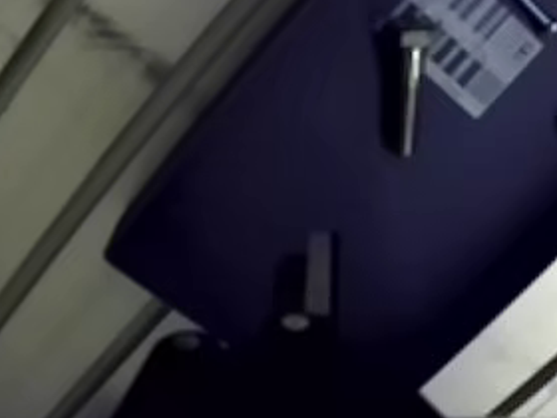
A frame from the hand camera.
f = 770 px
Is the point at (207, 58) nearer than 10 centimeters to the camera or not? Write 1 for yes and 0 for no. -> 0
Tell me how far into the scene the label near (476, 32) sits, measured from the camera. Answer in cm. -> about 25.0 centimeters
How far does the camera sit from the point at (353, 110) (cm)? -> about 26.3 centimeters
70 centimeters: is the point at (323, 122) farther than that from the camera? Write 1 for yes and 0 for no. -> 0
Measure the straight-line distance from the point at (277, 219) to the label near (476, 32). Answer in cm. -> about 9.8 centimeters
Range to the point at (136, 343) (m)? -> about 0.318 meters
